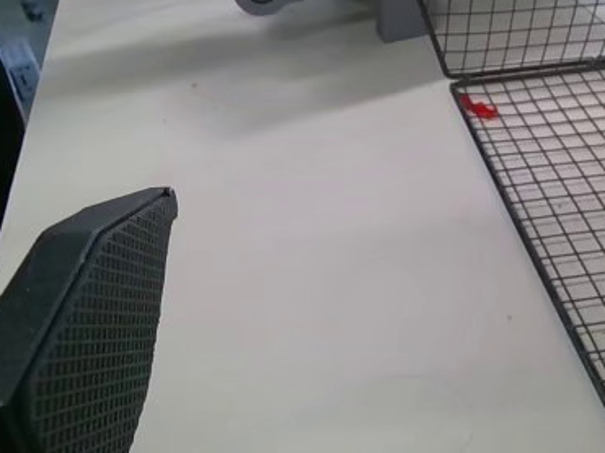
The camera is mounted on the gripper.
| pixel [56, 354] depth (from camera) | 6.5 cm |
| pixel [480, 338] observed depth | 25.4 cm |
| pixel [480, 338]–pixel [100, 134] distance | 25.5 cm |
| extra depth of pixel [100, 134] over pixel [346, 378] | 14.2 cm |
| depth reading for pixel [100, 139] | 38.7 cm |
